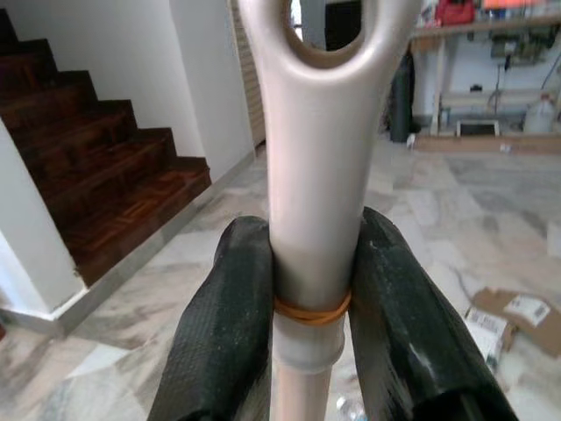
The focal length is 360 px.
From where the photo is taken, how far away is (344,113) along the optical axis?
0.061 metres

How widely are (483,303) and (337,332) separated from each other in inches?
47.39

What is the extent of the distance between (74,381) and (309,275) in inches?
49.78

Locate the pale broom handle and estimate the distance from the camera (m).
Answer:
(319, 132), 0.062 m

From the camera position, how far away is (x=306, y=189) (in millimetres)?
69

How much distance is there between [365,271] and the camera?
7.7 centimetres

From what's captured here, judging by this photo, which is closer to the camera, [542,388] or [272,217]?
[272,217]

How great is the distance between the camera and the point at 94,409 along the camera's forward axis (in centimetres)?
98.2

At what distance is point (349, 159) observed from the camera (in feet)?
0.220

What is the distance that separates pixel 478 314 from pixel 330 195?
1.161 meters

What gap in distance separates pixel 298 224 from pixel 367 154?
0.065 ft

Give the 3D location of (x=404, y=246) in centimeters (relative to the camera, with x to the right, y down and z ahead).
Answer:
(3.1, 0.9, 8.8)

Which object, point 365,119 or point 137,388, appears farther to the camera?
point 137,388

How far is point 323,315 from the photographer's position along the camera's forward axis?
0.278 feet

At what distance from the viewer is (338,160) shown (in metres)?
0.066

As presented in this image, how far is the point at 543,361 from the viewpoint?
0.938 metres

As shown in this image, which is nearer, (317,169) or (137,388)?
(317,169)

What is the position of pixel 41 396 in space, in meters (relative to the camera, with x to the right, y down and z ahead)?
(-0.695, 0.535, 1.037)
